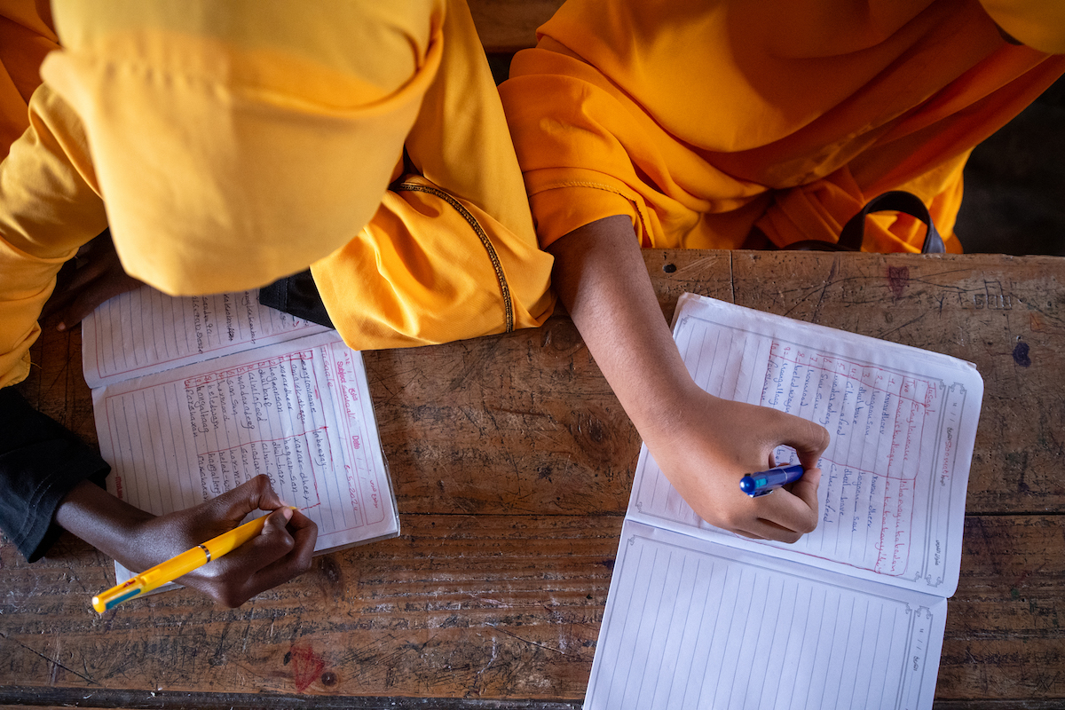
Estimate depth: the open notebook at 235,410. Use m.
About 0.490 m.
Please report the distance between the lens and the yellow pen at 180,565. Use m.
About 0.401 m.
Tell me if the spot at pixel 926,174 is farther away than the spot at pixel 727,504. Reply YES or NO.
YES.
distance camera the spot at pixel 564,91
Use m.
About 0.455 m.
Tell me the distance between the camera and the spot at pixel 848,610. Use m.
About 0.440 m.
